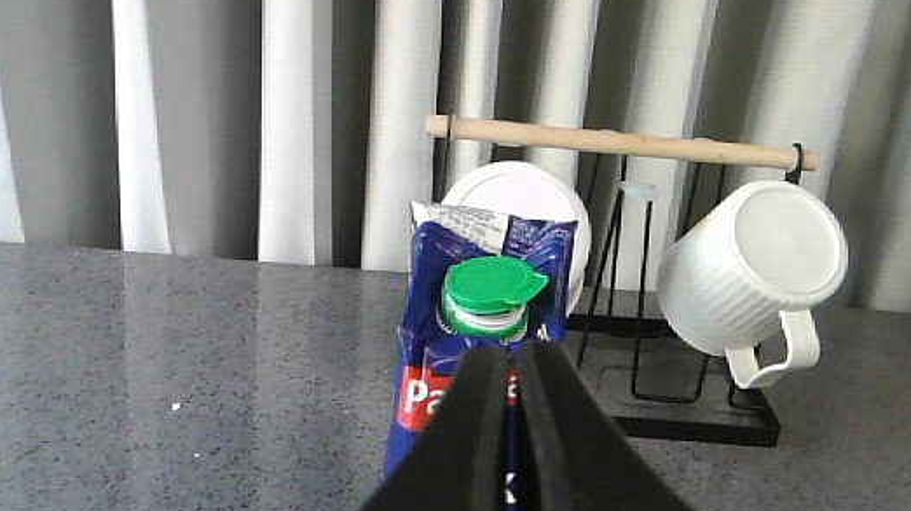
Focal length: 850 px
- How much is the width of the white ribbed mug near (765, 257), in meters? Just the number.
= 0.115
